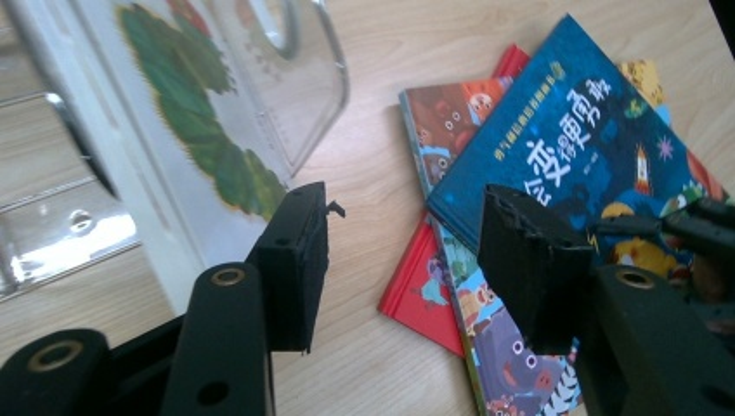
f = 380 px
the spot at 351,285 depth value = 258 millimetres
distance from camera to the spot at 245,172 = 179 millimetres
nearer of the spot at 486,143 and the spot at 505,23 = The spot at 486,143
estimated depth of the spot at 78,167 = 216 millimetres
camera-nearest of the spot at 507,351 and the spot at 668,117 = The spot at 507,351
